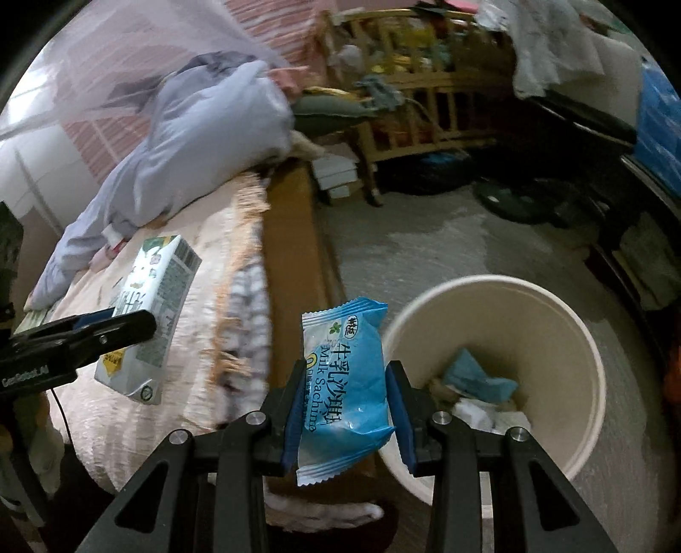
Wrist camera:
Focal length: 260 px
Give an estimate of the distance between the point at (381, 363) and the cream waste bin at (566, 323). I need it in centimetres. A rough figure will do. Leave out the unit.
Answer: 27
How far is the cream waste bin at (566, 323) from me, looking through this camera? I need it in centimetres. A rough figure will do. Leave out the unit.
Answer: 22
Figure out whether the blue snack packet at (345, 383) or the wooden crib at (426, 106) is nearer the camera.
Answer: blue snack packet
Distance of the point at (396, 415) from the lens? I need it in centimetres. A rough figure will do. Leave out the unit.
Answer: 9
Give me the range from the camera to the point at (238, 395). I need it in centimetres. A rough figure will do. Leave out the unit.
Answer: 17
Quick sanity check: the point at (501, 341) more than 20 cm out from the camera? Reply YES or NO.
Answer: YES
